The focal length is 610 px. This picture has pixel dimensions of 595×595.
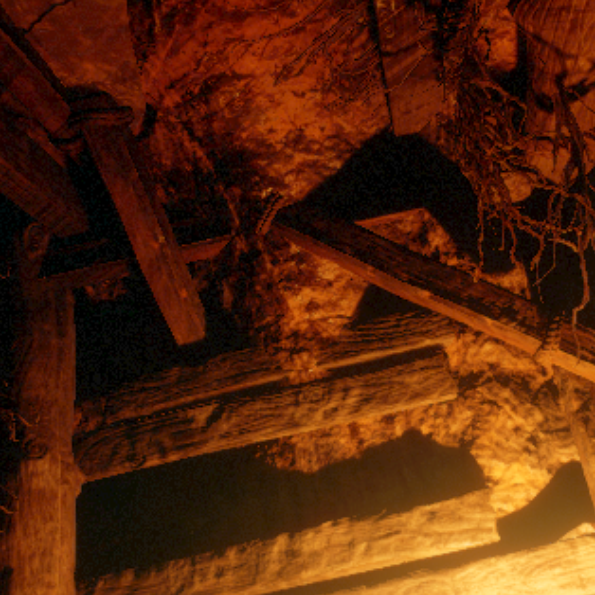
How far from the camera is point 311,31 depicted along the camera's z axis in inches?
108

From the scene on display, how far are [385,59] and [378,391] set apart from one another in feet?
5.17

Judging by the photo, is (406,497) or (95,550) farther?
(95,550)

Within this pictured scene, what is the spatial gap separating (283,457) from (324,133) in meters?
1.67

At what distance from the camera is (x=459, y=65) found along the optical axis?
2799mm

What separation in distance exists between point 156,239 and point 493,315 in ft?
5.59

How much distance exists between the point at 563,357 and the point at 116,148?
7.38 feet

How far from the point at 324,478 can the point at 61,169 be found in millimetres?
2105

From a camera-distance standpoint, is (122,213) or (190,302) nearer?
(122,213)

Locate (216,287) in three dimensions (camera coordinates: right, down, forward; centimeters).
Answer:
(-42, -5, 356)

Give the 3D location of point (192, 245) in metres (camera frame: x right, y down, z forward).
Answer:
(-0.52, -0.27, 3.37)

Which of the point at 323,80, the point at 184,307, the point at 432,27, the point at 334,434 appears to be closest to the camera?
the point at 432,27

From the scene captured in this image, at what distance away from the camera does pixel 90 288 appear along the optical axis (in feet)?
12.6

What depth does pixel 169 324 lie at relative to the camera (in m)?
3.43

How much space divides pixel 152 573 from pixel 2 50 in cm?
234

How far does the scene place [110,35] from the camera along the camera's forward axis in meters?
2.73

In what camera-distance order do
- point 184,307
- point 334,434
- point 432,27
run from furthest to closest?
point 184,307 → point 334,434 → point 432,27

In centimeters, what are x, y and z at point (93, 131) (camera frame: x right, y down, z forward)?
(-89, -74, 300)

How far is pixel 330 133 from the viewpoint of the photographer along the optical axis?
10.1 ft

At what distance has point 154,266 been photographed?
326 cm

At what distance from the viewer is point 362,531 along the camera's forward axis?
9.26ft

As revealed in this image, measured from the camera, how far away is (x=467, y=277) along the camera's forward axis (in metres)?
2.74

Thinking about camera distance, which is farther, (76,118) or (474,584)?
(76,118)
